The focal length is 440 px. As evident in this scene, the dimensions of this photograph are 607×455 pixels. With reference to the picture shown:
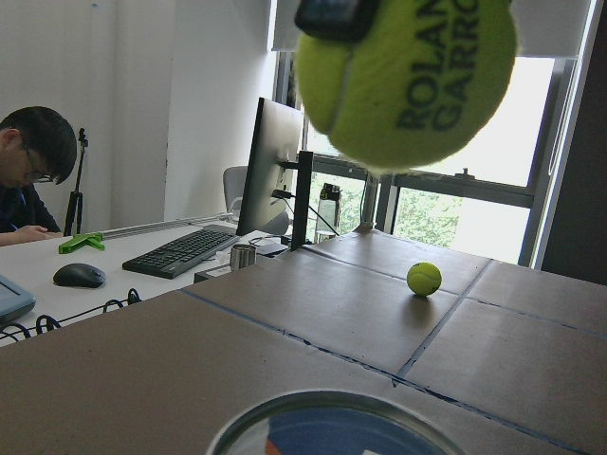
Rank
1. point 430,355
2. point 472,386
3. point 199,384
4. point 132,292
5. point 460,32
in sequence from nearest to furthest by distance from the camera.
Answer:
point 460,32, point 199,384, point 472,386, point 430,355, point 132,292

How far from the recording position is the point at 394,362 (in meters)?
0.602

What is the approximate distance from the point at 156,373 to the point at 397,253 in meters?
0.797

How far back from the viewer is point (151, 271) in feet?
3.531

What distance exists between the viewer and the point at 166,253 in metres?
1.196

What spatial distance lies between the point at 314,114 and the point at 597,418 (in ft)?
1.862

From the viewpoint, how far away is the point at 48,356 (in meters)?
0.515

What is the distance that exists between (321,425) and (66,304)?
63.4 centimetres

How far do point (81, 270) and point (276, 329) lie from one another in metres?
0.554

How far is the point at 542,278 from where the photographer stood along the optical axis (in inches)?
43.74

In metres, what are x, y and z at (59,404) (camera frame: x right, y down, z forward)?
(-0.244, 0.174, 0.439)

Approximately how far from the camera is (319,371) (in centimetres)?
55.8

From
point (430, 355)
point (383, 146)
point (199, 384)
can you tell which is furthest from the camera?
point (430, 355)

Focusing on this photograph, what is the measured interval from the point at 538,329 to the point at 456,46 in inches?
30.23

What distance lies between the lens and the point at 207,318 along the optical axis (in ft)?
2.194

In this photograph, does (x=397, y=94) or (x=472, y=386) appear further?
(x=472, y=386)

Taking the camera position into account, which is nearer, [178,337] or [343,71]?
[343,71]

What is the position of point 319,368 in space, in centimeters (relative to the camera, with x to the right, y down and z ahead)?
(1.9, 17.7, 56.4)

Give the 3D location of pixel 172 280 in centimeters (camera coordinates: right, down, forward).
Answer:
(-31.7, 12.1, 106.3)

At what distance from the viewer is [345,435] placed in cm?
44.4

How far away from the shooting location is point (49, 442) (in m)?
0.388

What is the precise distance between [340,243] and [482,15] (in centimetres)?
107.4

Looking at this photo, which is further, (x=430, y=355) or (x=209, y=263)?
(x=209, y=263)
